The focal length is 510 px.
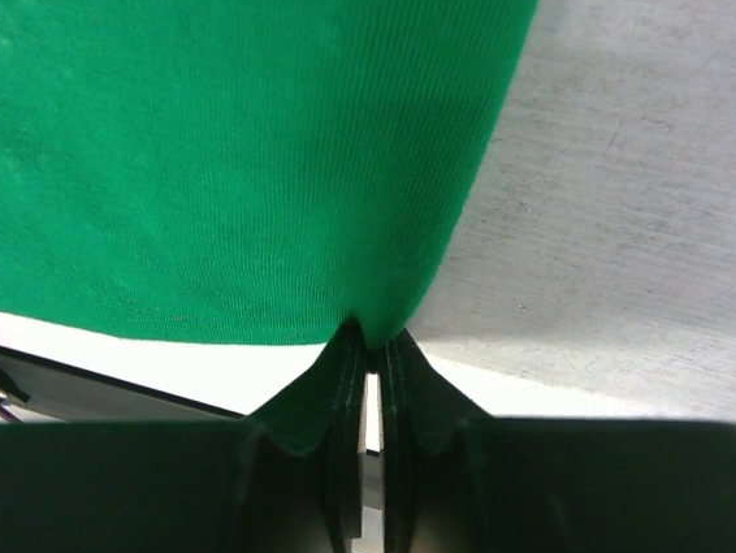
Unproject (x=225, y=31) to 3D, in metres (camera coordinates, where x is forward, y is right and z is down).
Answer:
(0.074, -0.021, -0.036)

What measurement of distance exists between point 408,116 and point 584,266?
5.1 cm

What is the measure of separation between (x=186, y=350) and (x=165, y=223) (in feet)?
0.352

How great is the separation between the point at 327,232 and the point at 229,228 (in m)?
0.022

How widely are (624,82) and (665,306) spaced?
0.058 m

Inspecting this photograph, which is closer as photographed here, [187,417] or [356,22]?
[356,22]

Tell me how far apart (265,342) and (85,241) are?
0.058 m

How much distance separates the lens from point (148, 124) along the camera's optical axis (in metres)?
0.092

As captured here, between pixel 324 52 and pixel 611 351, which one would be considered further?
pixel 611 351

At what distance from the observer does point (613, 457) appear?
3.1 cm

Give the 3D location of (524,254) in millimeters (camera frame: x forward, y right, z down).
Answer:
(107, 33, -5)

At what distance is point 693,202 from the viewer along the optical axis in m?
0.085

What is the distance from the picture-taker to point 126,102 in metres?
0.088

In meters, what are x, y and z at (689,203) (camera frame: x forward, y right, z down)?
(0.085, 0.055, -0.012)

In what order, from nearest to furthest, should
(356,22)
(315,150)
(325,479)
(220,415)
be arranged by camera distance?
(325,479)
(356,22)
(315,150)
(220,415)

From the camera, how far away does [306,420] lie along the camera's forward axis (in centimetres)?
7.8

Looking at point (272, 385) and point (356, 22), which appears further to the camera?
point (272, 385)

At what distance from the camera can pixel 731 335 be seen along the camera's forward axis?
0.111 m

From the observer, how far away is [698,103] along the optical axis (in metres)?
0.071

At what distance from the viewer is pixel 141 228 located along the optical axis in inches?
4.68

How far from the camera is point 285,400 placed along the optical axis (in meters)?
0.088

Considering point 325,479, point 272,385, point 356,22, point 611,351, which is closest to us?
point 325,479

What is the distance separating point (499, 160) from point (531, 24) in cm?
2.5
